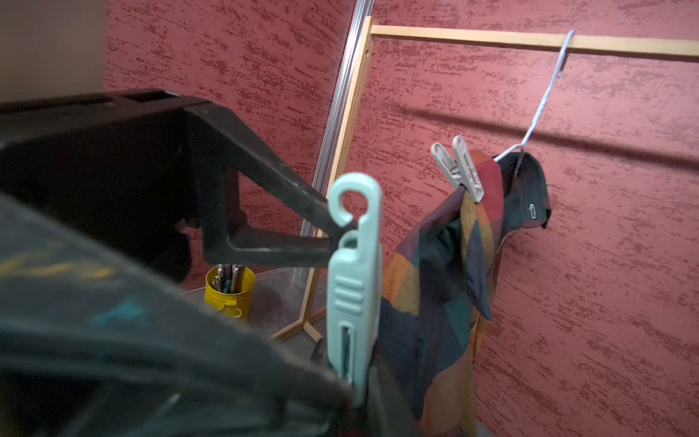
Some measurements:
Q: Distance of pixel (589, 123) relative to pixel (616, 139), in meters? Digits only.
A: 0.040
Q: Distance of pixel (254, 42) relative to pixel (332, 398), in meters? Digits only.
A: 0.624
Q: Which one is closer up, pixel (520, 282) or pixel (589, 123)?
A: pixel (589, 123)
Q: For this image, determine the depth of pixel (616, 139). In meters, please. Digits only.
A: 0.367
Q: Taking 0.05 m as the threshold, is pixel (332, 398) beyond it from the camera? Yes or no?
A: yes
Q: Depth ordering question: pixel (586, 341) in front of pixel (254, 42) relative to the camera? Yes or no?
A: yes
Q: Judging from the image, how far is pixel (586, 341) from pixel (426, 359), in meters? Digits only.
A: 0.379
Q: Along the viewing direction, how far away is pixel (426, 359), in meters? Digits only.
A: 0.217
